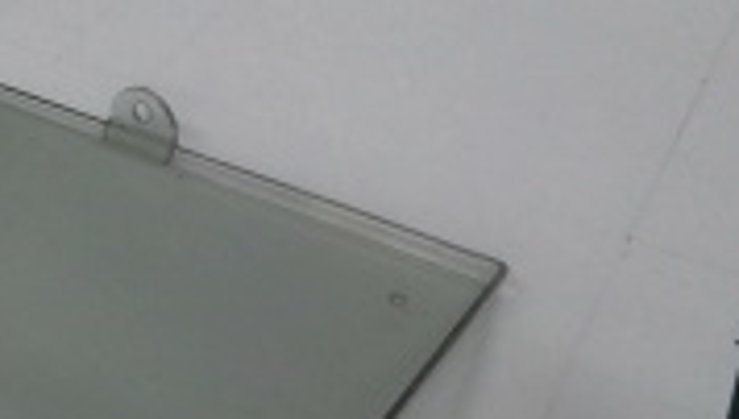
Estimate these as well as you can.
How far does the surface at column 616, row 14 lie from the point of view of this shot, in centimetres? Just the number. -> 24.1
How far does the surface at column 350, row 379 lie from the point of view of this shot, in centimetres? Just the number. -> 16.8
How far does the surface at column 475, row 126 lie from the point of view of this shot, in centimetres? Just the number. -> 21.5
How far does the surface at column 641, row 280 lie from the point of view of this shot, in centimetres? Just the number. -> 18.4
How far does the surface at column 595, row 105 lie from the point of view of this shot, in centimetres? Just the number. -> 21.8
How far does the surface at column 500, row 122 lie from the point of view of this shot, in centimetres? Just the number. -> 21.6
